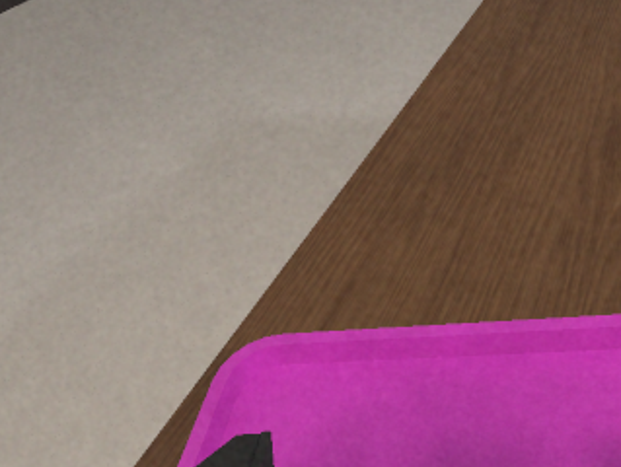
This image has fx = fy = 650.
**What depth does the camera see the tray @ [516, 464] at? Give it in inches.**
~6.7in

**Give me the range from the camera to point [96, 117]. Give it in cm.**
~249.3cm

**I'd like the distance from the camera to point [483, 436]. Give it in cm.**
~18.1cm

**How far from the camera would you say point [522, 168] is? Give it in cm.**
~29.2cm

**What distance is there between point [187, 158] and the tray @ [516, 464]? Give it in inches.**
~74.4in

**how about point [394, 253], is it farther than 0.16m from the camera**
yes

